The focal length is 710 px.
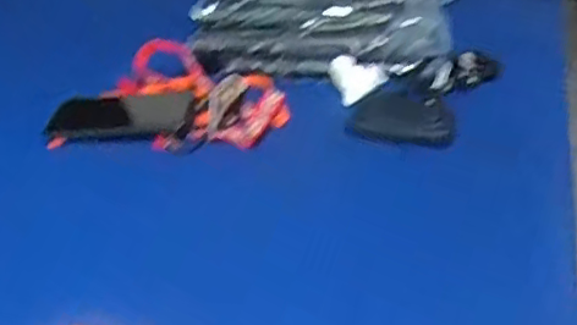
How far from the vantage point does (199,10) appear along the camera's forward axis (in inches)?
35.12

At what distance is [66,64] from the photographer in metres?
0.897

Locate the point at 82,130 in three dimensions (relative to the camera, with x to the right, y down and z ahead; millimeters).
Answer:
(-233, -37, 802)

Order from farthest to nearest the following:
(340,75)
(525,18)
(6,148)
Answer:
(525,18)
(340,75)
(6,148)

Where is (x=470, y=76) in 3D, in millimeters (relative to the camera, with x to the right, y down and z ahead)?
(218, -104, 860)

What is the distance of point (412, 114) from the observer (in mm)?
781

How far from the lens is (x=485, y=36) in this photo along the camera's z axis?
103.9 centimetres

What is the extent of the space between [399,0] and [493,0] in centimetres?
23.5

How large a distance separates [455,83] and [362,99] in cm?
12.1

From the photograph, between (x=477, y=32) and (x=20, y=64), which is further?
(x=477, y=32)

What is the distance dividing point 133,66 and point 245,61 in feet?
0.456

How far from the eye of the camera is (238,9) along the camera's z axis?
895mm

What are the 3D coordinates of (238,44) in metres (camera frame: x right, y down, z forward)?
(-0.063, -0.150, 0.902)

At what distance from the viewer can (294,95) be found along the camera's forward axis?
83.8cm

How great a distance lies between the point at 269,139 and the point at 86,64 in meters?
0.274

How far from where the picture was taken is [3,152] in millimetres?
762

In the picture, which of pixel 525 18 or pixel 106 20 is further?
pixel 525 18

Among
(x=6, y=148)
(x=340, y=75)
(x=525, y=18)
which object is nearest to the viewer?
(x=6, y=148)

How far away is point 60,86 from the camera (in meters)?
0.889

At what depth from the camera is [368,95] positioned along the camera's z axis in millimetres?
831

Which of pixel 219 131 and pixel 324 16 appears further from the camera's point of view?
pixel 324 16

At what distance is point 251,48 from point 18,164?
31.6cm

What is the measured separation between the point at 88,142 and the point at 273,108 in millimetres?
209
